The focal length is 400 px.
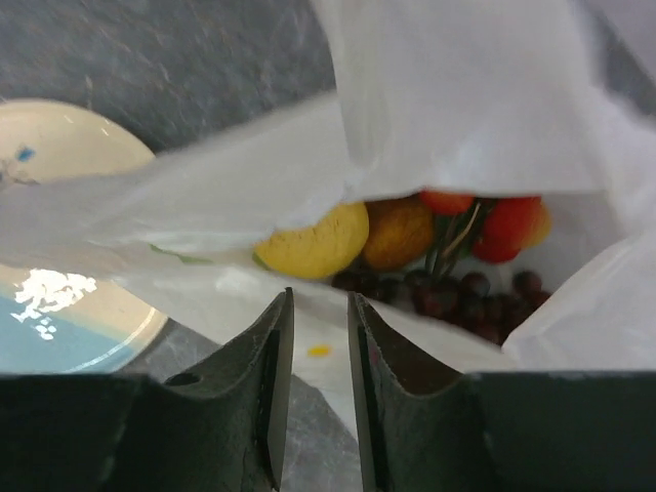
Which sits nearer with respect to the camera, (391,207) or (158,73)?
(391,207)

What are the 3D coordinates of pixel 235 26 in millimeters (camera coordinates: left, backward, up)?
(72, -315, 175)

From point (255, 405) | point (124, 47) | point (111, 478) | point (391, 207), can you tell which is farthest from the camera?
point (124, 47)

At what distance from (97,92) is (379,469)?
33.5 cm

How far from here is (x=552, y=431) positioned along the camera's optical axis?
31 mm

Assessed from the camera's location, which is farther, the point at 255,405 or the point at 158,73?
the point at 158,73

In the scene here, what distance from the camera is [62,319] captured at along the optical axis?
28.8cm

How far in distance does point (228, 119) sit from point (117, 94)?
0.280 feet

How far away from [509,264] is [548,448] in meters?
0.332

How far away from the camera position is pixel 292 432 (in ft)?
1.018

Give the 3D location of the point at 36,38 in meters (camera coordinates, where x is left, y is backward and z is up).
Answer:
(0.218, -0.299, 0.157)

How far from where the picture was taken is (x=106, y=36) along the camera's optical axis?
0.998 feet

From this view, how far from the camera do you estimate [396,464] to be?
62 millimetres

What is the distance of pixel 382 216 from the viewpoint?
0.279 metres

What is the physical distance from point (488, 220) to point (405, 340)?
0.190 m

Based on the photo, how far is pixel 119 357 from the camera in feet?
0.948

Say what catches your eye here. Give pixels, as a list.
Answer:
- yellow lemon (313, 241)
- bag (461, 92)

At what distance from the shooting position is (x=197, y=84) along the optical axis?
310 millimetres
